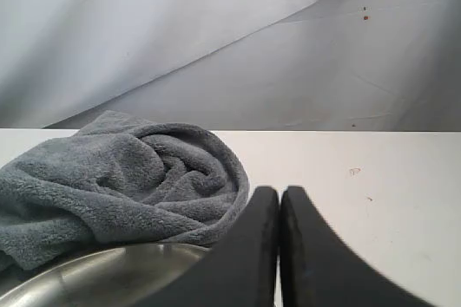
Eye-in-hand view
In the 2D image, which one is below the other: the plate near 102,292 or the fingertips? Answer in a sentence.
In the 2D image, the plate near 102,292 is below the fingertips.
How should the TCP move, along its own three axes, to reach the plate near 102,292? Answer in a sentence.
The end effector reaches the plate near 102,292 with its fingertips after moving 15.3 cm left, 20.8 cm down and 21.0 cm forward.
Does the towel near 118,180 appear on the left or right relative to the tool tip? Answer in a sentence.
To center on the towel near 118,180, the arm must translate left.
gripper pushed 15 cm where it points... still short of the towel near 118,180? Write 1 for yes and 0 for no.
1
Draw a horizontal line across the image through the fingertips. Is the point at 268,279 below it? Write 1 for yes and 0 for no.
1.
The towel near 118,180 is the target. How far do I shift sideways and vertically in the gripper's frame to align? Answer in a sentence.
It's 17.3 cm left and 16.1 cm down in the gripper's frame.
